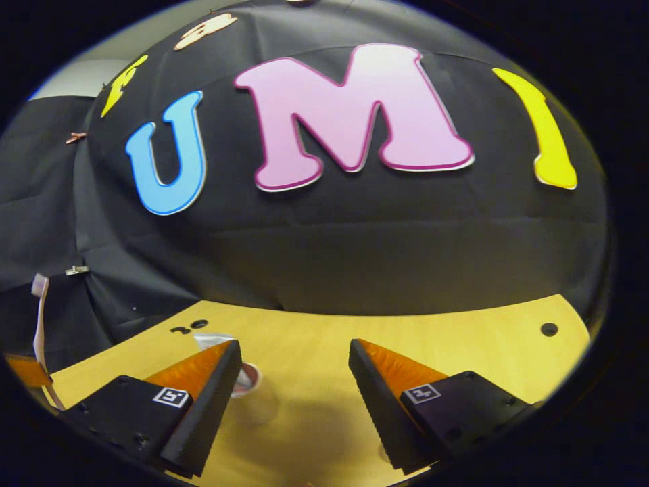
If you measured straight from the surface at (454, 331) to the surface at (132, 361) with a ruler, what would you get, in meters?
0.677 metres
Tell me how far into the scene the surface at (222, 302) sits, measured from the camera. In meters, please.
0.559 metres
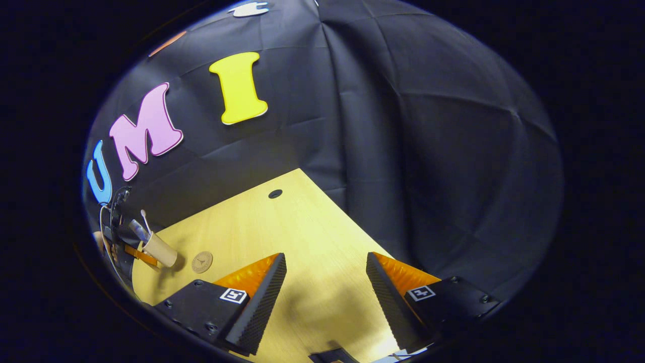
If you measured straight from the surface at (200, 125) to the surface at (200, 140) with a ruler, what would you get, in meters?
0.062 metres
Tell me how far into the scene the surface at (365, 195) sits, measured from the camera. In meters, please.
0.653 metres
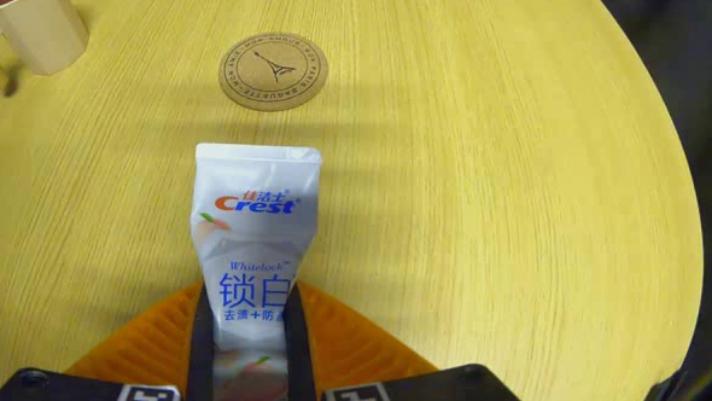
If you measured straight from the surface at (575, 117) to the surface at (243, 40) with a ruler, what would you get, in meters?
0.329 metres
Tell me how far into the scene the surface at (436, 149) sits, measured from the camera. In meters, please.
0.291 metres
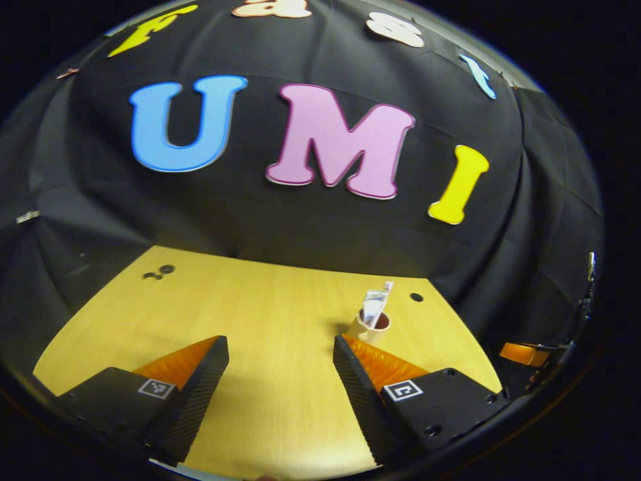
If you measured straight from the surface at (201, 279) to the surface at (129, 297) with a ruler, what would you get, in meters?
0.227 metres
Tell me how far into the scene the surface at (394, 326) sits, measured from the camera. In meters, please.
0.530 metres
